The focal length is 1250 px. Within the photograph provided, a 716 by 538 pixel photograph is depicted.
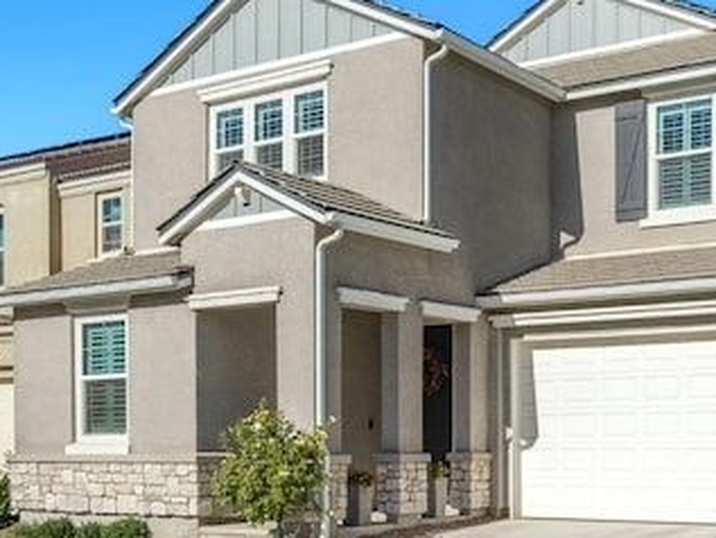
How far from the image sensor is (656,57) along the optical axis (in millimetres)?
19574

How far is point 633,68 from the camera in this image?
19226 mm

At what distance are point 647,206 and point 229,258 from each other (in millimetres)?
6407

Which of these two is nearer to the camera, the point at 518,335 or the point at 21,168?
the point at 518,335

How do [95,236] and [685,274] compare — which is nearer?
[685,274]

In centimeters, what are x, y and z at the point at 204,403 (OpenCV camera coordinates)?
(-212, 186, 1764)

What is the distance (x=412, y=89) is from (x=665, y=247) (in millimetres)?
4497

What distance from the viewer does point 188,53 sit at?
20740mm

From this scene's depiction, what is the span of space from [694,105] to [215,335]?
7.82 metres

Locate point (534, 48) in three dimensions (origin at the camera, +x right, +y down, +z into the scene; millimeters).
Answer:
(3154, -3953, 22207)

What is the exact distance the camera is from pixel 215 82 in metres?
20.2

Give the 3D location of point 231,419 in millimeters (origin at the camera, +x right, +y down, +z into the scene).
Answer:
(-1789, 2140, 18078)

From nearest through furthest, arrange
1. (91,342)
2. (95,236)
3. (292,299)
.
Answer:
(292,299), (91,342), (95,236)

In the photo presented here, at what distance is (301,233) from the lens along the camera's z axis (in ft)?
52.8

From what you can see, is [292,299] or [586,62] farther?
[586,62]

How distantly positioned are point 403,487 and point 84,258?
41.5 feet

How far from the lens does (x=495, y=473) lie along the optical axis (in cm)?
1795

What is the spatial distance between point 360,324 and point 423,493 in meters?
3.42

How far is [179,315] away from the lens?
58.6 ft

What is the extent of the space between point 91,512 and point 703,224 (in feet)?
32.6

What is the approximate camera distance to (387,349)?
1687 cm

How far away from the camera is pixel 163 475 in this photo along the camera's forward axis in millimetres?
17728

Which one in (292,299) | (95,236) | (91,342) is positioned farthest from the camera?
(95,236)
